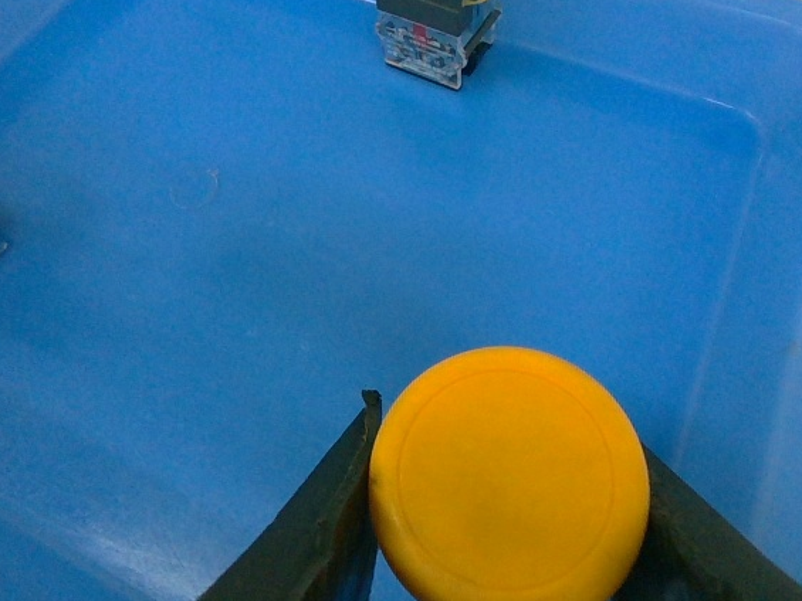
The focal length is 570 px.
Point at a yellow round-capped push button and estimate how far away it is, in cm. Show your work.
Pixel: (511, 475)
Opposite edges: (371, 485), (647, 485)
Size in the image = 647 - 371 = 276 px
Physical size ~ 3.7 cm
Distance from the camera = focal length * physical size / size in the image = 570 * 3.7 / 276 = 7.6 cm
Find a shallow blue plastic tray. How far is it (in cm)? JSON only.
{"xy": [259, 223], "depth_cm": 18.5}
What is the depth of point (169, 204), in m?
0.190
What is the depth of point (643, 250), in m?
0.173
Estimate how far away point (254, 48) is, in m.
0.221
